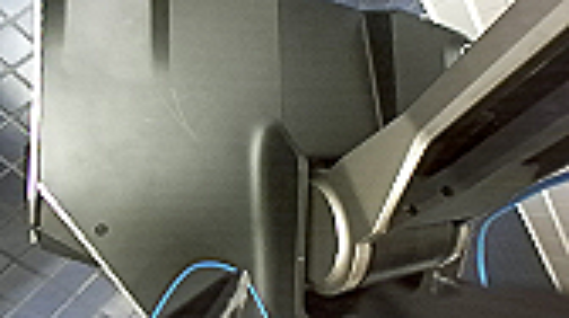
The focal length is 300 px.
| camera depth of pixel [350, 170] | 27.6 centimetres |
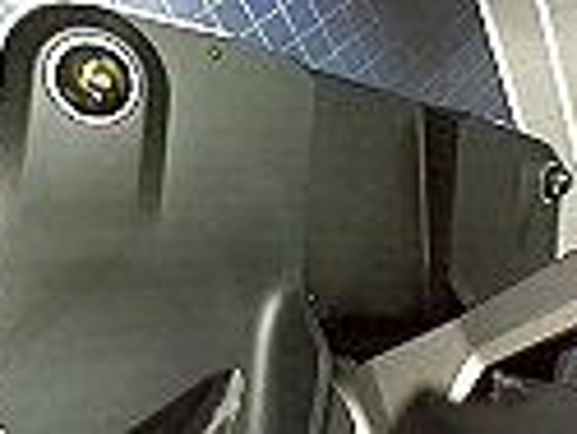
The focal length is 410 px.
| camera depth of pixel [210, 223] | 30.2 centimetres |
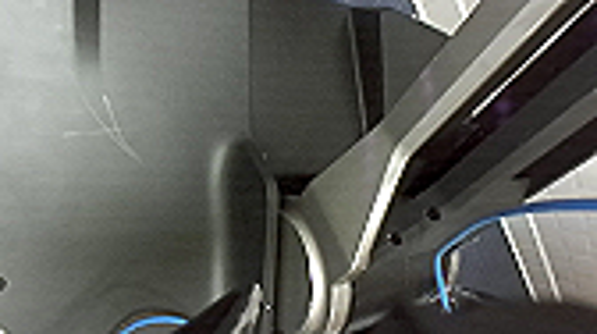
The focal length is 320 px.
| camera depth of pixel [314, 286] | 23.5 centimetres |
